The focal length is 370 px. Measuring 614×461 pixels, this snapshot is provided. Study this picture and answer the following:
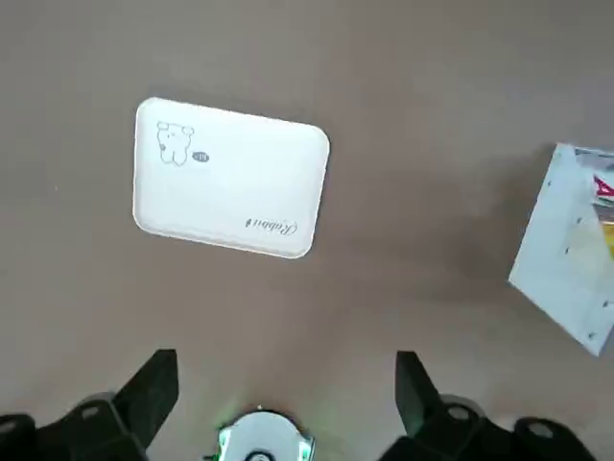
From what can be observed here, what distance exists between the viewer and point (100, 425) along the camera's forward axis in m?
0.093

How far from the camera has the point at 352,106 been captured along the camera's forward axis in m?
0.572

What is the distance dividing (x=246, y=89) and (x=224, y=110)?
46 mm

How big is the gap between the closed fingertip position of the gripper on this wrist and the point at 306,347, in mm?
568

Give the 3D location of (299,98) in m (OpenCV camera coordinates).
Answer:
(-0.014, -0.211, 0.572)

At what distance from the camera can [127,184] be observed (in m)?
0.623

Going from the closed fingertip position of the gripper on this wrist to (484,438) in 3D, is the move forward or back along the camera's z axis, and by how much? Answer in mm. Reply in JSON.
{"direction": "back", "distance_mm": 63}

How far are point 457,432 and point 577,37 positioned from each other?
2.146 ft

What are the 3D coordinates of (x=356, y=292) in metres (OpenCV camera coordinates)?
(0.085, 0.101, 0.663)

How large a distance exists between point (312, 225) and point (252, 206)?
0.341 feet

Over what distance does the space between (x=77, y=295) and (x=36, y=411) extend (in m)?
0.305

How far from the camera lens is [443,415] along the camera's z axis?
0.313 ft

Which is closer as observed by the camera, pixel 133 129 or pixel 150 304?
pixel 133 129

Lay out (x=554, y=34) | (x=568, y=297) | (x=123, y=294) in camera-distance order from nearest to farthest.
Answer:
(x=568, y=297)
(x=554, y=34)
(x=123, y=294)

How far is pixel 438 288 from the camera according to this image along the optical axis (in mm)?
655

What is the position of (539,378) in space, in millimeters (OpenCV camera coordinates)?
(438, 271, 700)

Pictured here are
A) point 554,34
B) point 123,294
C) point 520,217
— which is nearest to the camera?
point 554,34

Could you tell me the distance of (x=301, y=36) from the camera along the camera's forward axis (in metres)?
0.546

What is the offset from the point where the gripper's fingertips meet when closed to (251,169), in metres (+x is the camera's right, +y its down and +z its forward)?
(-0.084, -0.158, 0.448)

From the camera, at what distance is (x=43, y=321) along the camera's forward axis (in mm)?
709

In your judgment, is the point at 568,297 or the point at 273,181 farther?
the point at 273,181

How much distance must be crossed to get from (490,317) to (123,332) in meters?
0.686

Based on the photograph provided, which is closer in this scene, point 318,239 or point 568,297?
point 568,297

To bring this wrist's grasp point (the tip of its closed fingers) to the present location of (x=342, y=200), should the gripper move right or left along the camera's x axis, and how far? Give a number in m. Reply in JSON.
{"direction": "right", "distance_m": 0.065}

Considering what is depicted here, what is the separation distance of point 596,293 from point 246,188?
507 mm

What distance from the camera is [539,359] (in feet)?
2.258

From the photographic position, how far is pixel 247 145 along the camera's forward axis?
59.3 centimetres
